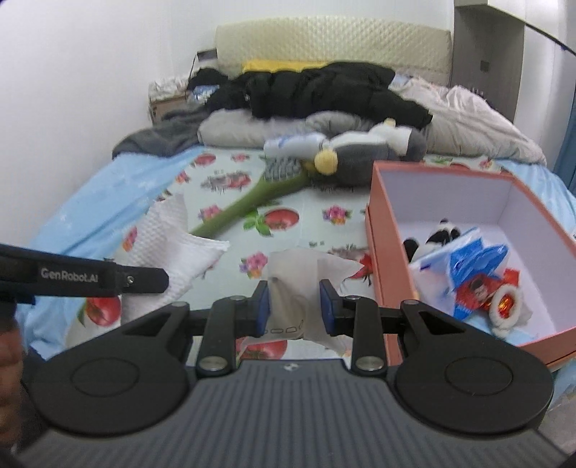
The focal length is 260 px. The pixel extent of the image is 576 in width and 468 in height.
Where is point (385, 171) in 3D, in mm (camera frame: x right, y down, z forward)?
(155, -85, 422)

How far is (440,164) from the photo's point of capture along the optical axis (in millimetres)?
680

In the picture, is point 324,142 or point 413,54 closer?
point 324,142

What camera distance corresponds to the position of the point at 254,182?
2.078 feet

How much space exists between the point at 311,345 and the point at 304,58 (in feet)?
6.47

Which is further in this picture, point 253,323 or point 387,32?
point 387,32

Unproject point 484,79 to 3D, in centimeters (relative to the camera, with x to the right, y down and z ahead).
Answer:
(162.1, -120.2, 157.8)

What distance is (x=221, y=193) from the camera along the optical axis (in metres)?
0.60

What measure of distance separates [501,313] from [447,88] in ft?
4.20

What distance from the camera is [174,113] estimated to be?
3.446 ft

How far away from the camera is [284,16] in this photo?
5.268 feet

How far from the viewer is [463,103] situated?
101.2 cm

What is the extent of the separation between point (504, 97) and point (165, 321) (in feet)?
7.80

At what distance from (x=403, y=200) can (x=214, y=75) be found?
1.83 metres

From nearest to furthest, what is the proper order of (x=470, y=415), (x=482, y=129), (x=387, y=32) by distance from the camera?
(x=470, y=415)
(x=482, y=129)
(x=387, y=32)

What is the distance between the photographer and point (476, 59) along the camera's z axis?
4.921 ft

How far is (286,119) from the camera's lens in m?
0.82

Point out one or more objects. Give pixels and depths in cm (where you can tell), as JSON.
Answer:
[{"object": "orange box", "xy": [381, 230]}, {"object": "grey plush toy", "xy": [364, 154], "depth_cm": 51.4}, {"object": "blue packet", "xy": [475, 259], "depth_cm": 26.3}, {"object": "bedsheet", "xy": [230, 169], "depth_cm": 69.0}, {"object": "plain tissue", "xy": [306, 266], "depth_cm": 14.0}, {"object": "green brush", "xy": [248, 201], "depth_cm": 52.8}]
